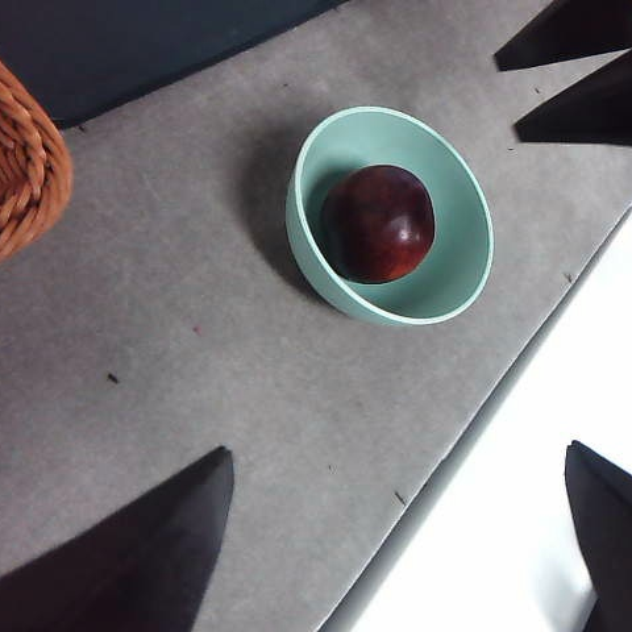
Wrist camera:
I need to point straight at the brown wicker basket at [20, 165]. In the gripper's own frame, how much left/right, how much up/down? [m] 0.138 m left; 0.047 m up
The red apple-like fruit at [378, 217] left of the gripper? yes
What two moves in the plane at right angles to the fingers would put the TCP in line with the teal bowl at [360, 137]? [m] 0.024 m left; 0.047 m up
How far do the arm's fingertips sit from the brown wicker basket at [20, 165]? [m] 0.186 m
